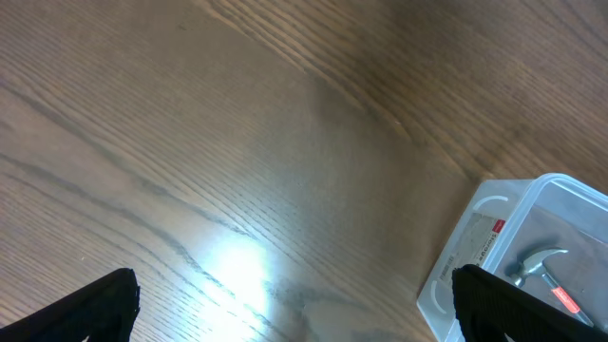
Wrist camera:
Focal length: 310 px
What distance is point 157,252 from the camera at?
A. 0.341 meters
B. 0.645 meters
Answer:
A
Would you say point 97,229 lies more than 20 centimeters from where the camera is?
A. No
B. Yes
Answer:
B
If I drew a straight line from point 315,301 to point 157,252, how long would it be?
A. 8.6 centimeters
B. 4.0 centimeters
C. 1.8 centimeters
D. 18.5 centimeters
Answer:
D
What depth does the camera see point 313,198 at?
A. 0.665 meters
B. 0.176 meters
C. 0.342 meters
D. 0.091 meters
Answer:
C
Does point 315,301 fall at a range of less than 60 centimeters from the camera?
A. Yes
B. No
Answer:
A
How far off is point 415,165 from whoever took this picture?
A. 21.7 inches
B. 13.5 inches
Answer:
B
